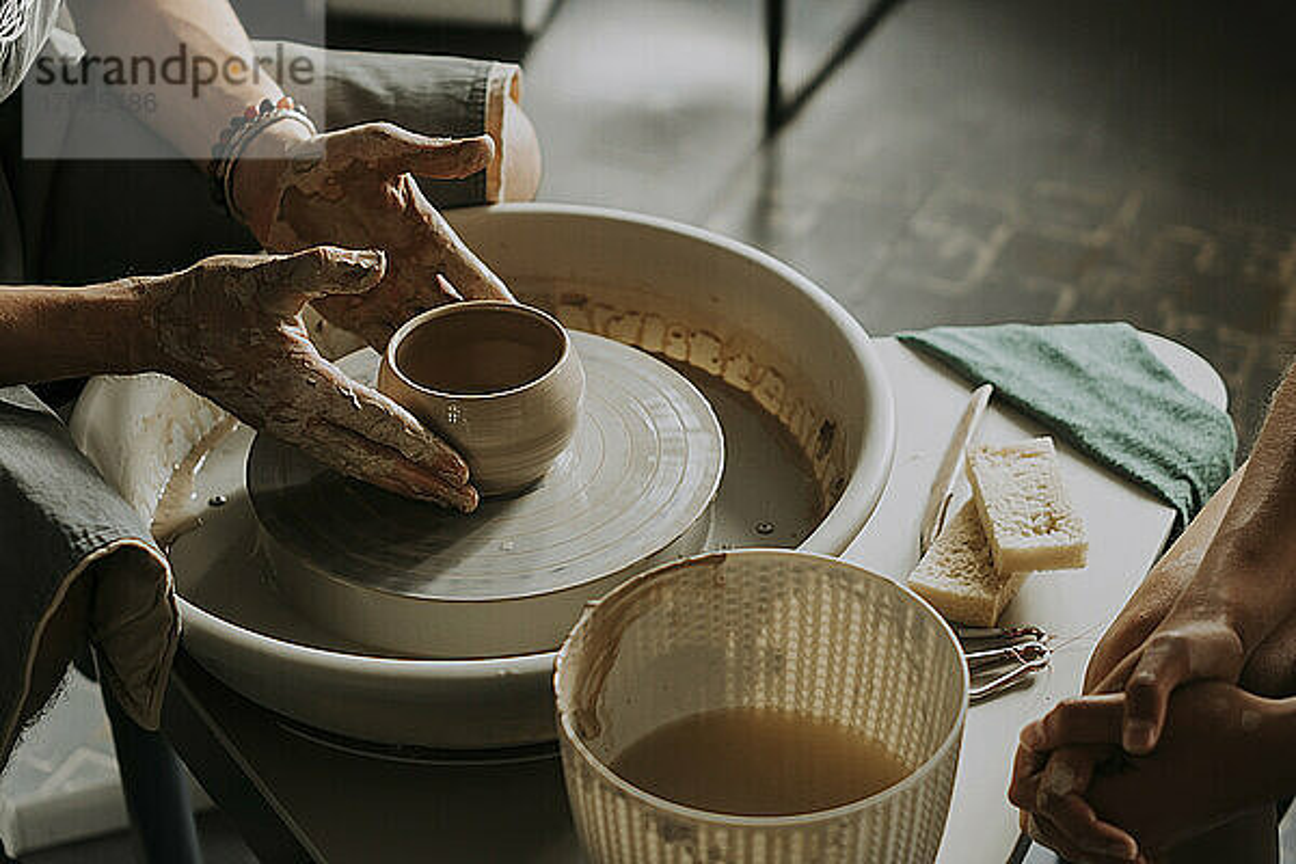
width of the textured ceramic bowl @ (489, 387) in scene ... 0.3 feet
